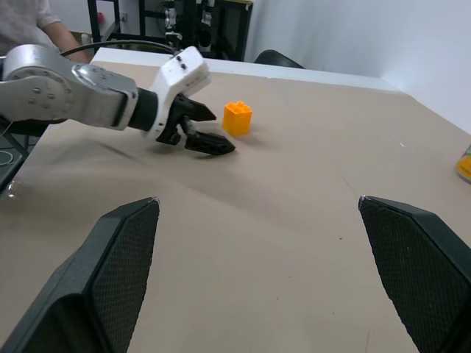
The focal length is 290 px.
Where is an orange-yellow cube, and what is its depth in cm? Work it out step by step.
Location: (238, 113)
Edge pixels: (235, 135), (239, 101)
Size in the image = √((239 - 235)² + (135 - 101)²) = 34 px
Actual size ≈ 5.1 cm
Depth = focal length × actual size / size in the image = 290 × 5.1 / 34 = 43.5 cm
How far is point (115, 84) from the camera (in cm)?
30.7
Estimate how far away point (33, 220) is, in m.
0.259
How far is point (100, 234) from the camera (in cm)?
6.9
